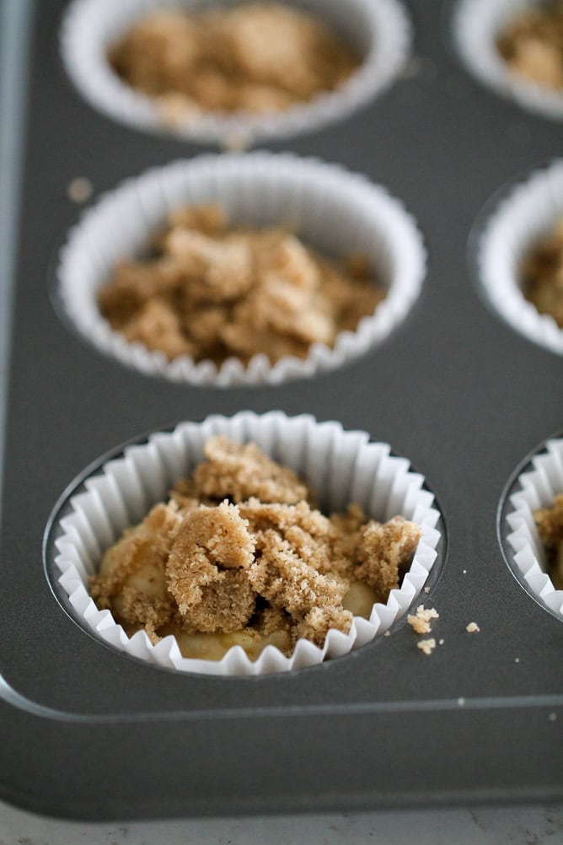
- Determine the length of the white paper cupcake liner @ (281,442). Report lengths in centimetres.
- Around 6.7 centimetres
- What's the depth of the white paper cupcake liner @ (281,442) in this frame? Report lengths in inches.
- Around 11.2 inches
